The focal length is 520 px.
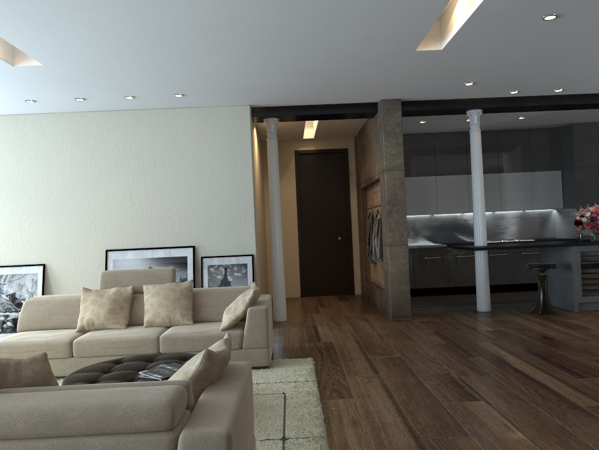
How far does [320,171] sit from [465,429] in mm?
7204

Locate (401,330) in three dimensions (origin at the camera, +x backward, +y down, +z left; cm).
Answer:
(-638, 129, -125)

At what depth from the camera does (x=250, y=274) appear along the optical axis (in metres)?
6.90

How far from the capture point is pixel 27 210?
22.7 ft

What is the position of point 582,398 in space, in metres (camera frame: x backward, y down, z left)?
(-3.68, 1.23, -2.00)

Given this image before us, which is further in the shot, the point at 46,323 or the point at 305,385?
the point at 46,323

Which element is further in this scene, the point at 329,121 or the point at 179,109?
the point at 329,121

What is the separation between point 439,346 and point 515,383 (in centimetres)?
137

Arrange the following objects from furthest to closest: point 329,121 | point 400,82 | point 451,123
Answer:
1. point 451,123
2. point 329,121
3. point 400,82

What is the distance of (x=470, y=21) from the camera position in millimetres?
4443

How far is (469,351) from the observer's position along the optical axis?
16.9 ft

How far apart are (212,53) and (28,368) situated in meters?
3.58

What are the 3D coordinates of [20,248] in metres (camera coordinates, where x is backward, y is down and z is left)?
(-6.91, 0.31, 3.72)

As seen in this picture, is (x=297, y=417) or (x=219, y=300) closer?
(x=297, y=417)

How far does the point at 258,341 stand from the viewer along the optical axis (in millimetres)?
4759

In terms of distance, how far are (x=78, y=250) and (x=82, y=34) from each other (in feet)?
11.2

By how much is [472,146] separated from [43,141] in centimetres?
595

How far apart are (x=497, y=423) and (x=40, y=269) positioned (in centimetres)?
596

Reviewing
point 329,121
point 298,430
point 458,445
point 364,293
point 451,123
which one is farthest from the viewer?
point 364,293

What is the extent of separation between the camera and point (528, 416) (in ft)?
11.1

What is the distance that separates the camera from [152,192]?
695 centimetres

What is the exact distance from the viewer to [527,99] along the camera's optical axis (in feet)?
24.1

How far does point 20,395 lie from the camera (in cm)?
197
